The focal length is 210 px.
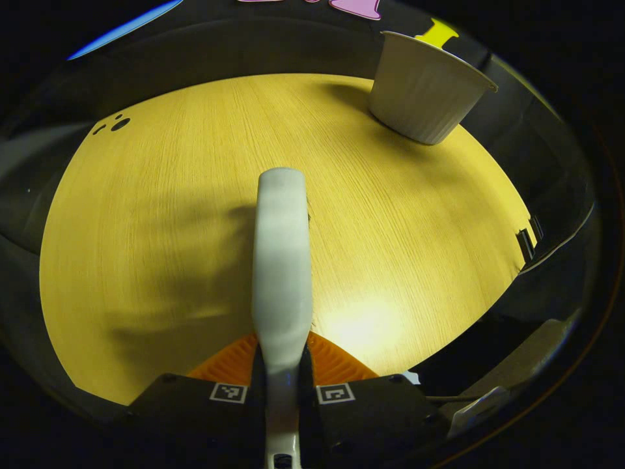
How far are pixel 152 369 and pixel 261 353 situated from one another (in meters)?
0.15

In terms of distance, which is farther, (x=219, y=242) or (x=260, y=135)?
(x=260, y=135)

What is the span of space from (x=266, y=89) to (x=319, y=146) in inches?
8.99

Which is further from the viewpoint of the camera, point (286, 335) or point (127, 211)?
point (127, 211)

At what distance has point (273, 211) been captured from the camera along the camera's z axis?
127 mm

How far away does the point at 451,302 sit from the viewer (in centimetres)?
20.6

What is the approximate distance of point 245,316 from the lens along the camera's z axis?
16.6 cm

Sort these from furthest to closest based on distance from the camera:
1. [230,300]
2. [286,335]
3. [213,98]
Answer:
[213,98]
[230,300]
[286,335]

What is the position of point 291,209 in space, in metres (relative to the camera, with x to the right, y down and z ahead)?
(-0.013, -0.018, 0.130)

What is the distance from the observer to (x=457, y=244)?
0.24 metres

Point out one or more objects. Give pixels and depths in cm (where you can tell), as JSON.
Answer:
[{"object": "yellow wooden table", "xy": [155, 228], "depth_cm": 18.0}, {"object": "white broom", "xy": [280, 261], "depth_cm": 11.5}, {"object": "white ribbed garbage bin", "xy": [426, 88]}]

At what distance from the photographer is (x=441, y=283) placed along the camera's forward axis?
0.21 meters

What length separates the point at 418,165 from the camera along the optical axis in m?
0.29

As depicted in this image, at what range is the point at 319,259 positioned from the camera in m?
0.20

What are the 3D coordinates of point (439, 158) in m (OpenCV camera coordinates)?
(0.245, -0.159, 0.314)

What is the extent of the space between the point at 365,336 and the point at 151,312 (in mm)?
215

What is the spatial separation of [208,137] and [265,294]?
0.27 meters

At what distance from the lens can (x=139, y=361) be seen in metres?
0.12
